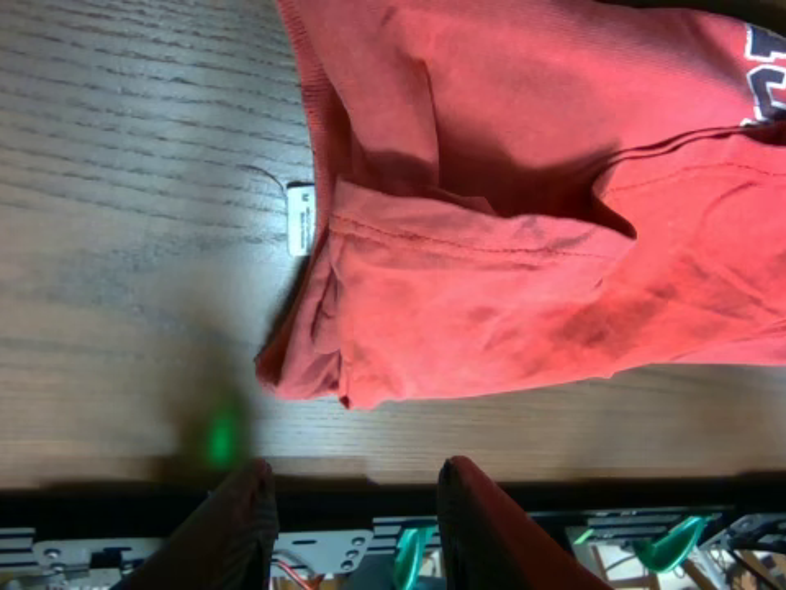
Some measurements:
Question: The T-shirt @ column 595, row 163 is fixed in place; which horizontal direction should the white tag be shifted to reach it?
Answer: right

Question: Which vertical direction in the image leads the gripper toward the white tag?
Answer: up

